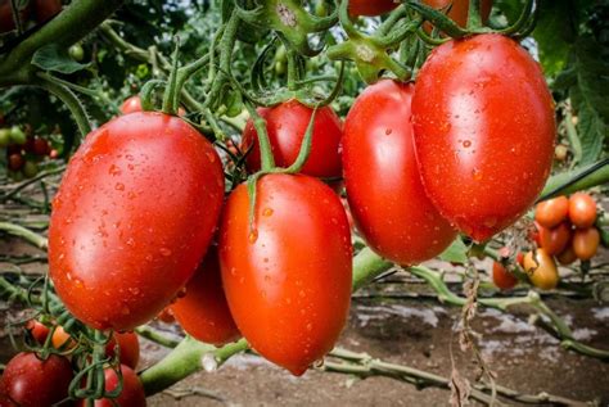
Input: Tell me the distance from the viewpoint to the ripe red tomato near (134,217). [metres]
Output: 0.457m
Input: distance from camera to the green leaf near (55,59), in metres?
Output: 0.550m
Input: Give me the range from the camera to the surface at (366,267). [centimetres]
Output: 71.7cm
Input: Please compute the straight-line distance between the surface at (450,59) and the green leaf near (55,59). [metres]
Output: 0.209m
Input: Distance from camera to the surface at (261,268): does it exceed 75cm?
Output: no
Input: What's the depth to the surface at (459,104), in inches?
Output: 17.7in
